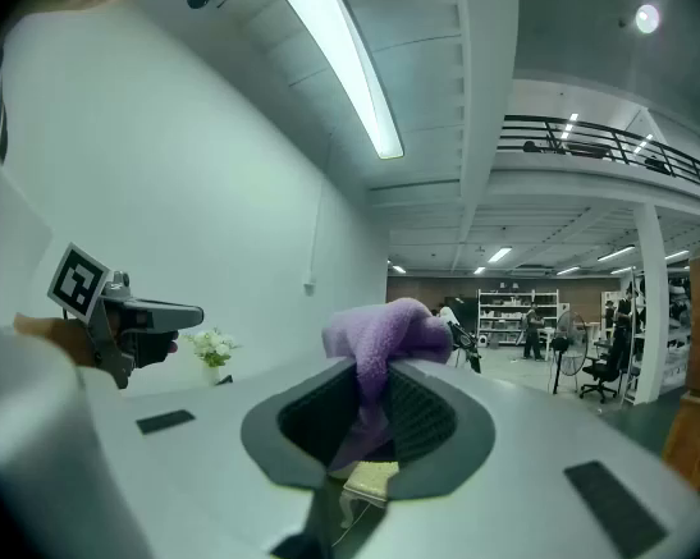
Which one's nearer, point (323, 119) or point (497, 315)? Point (323, 119).
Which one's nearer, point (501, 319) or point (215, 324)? Point (215, 324).
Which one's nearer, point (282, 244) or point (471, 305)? Point (282, 244).
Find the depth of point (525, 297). Approx. 4.25 meters.
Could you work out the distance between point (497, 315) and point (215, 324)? Approx. 6.32 meters.
